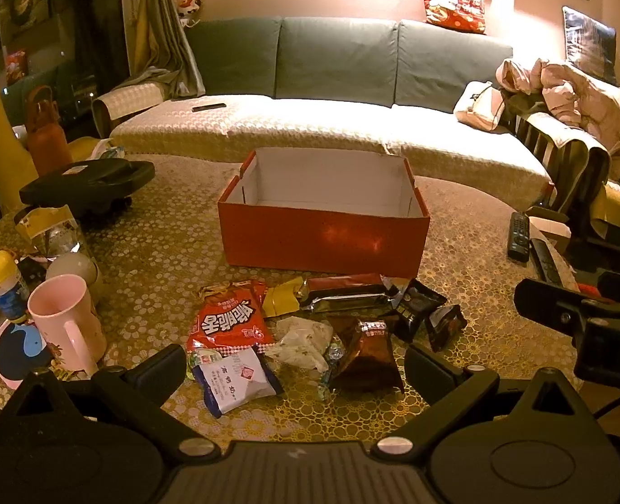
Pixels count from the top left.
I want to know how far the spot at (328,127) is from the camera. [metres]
It's 1.24 m away.
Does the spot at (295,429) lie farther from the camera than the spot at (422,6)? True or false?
False.
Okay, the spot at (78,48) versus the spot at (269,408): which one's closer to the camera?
The closer one is the spot at (269,408).
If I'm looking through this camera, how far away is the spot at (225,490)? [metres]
I'd say 0.05 m.
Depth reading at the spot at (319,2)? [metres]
That's 1.54 m.
